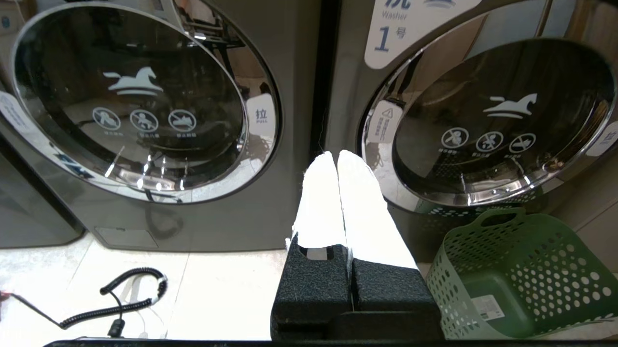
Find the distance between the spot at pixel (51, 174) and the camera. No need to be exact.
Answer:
The estimated depth of the spot at pixel (51, 174) from the camera is 74cm.
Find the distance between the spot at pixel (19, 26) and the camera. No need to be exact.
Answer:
The estimated depth of the spot at pixel (19, 26) from the camera is 49cm.
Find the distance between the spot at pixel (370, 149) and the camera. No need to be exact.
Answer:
The estimated depth of the spot at pixel (370, 149) from the camera is 67cm.
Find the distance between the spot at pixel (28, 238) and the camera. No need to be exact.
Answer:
The estimated depth of the spot at pixel (28, 238) from the camera is 96cm.
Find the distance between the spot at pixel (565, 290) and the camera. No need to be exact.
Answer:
The estimated depth of the spot at pixel (565, 290) from the camera is 85cm.
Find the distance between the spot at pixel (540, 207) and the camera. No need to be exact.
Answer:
The estimated depth of the spot at pixel (540, 207) from the camera is 83cm.
